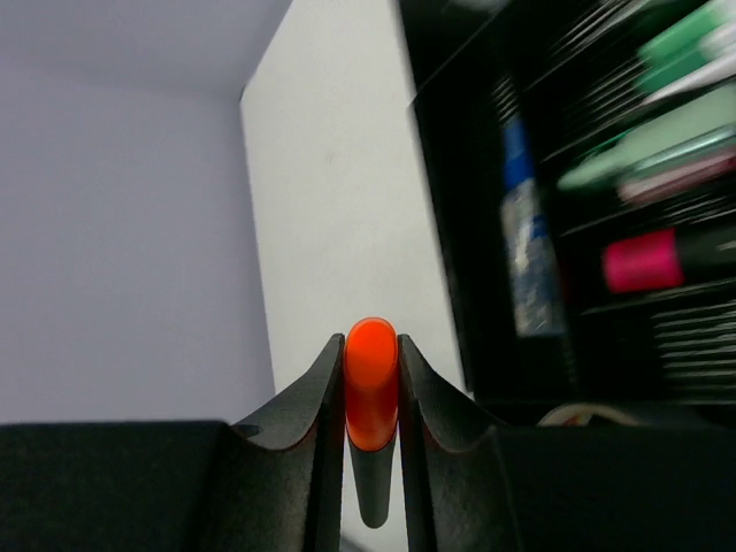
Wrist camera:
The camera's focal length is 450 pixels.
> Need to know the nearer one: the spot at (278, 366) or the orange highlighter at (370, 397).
orange highlighter at (370, 397)
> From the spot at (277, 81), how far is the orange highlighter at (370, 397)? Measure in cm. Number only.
64.1
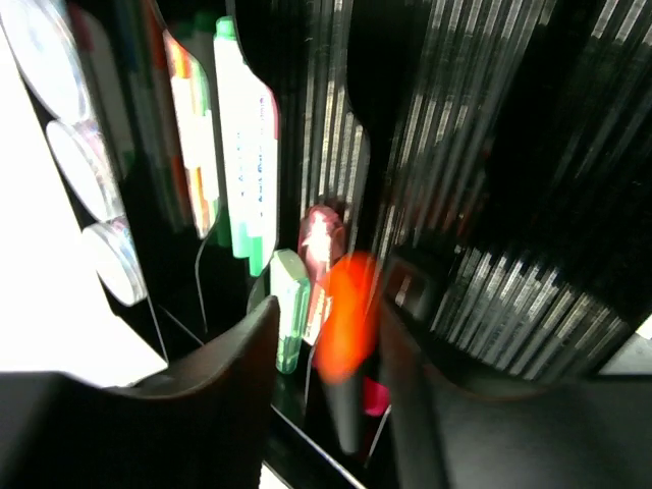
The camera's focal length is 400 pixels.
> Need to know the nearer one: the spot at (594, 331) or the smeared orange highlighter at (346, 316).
spot at (594, 331)
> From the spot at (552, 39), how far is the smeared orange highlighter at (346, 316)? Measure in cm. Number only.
10.9
